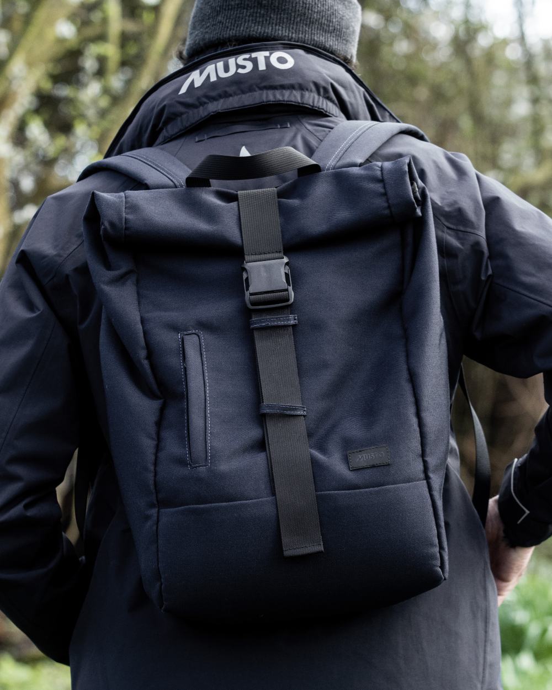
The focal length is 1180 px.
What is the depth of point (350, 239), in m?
1.157
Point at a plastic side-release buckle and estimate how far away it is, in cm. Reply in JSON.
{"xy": [267, 284], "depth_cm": 112.6}
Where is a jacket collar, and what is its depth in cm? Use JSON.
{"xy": [247, 91], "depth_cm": 127.1}
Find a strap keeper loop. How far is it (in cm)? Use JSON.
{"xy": [273, 320], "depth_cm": 113.0}
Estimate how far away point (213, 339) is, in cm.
113.6
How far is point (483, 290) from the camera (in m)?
1.208
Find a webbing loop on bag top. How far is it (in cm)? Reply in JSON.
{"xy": [251, 167], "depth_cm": 117.4}
